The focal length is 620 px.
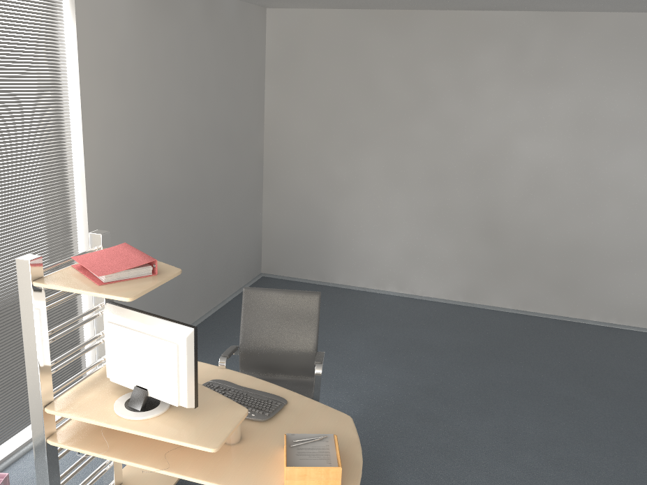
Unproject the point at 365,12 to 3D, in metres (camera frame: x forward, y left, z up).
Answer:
(6.31, -0.42, 2.33)

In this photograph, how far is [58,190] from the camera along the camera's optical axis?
396 centimetres

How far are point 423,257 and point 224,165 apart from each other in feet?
7.72

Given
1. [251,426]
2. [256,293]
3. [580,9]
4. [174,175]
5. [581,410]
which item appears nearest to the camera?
[251,426]

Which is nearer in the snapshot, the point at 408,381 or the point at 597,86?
the point at 408,381

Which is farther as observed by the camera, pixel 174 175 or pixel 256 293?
pixel 174 175

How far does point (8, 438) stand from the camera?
12.4 feet

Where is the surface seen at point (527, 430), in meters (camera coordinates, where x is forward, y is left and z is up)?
(4.34, -1.43, -1.32)

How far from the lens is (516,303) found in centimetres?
656

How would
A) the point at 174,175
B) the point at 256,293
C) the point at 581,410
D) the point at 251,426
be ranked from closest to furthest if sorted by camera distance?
the point at 251,426, the point at 256,293, the point at 581,410, the point at 174,175

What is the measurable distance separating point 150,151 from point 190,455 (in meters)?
2.79

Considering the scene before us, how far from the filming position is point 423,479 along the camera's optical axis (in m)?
3.76

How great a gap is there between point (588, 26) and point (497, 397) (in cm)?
350

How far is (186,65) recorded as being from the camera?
5165 mm

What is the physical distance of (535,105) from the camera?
19.8ft

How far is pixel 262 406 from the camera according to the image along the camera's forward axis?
3034 mm

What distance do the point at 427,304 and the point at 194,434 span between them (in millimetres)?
4460

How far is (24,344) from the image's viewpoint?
8.60 ft

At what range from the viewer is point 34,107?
367cm

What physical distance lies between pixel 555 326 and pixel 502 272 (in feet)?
2.43

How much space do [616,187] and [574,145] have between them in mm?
567

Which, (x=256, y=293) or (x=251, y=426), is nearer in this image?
(x=251, y=426)

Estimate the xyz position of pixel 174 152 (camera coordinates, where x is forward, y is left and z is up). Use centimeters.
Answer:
(514, 124, 75)
